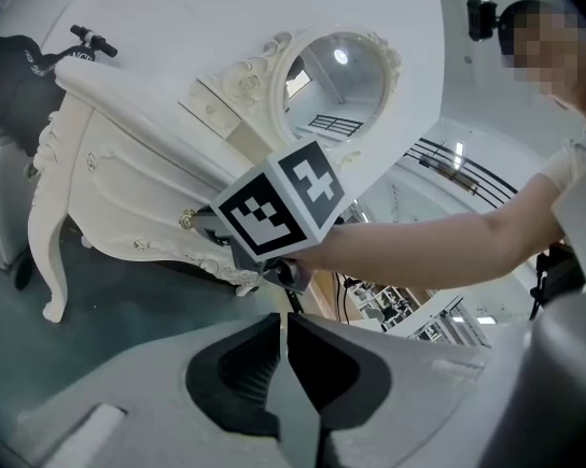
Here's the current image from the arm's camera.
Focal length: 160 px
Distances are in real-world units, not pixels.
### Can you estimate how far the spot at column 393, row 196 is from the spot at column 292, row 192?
Approximately 4146 mm.

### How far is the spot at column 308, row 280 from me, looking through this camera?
Approximately 206 mm.

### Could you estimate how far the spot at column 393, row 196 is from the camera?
Approximately 3405 mm.

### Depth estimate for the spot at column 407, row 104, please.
Approximately 650 mm.

